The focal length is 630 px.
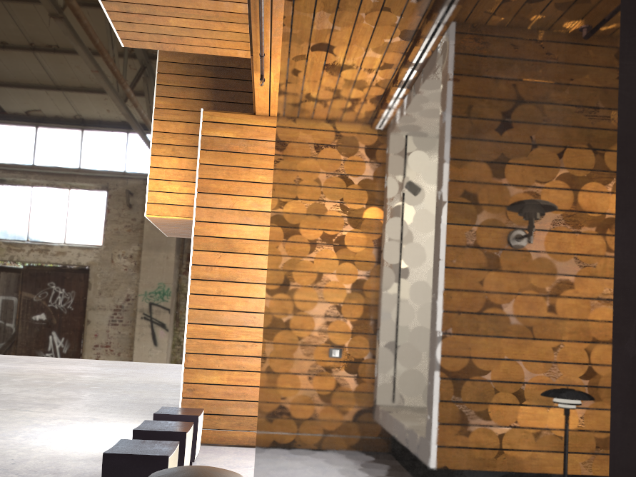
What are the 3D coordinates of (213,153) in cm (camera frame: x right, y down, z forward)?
(-97, -79, 592)

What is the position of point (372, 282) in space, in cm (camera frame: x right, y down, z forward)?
(12, 9, 135)

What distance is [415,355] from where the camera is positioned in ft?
4.37

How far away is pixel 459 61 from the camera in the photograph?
1431 mm

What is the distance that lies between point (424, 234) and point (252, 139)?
4785 millimetres

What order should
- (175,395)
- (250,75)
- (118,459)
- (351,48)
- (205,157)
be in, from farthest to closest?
(175,395) > (250,75) > (205,157) > (118,459) > (351,48)

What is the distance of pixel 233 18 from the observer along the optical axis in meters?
4.18

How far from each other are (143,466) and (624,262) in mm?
2698

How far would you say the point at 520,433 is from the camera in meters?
1.33

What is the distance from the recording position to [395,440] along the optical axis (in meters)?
1.31

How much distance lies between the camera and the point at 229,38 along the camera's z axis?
4.47m

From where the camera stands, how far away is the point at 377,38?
56.0 inches

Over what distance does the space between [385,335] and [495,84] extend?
0.61 metres

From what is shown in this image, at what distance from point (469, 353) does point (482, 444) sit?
0.20m

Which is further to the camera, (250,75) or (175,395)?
(175,395)

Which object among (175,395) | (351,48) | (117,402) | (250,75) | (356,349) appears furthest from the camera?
(175,395)

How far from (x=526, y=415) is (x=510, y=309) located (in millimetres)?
229

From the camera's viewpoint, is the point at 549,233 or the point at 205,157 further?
the point at 205,157

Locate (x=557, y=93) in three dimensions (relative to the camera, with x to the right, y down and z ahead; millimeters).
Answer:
(534, -321, 1440)

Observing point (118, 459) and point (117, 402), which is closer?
point (118, 459)

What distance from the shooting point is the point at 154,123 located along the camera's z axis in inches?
280

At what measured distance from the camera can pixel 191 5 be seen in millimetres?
4037

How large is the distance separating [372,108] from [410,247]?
31 centimetres
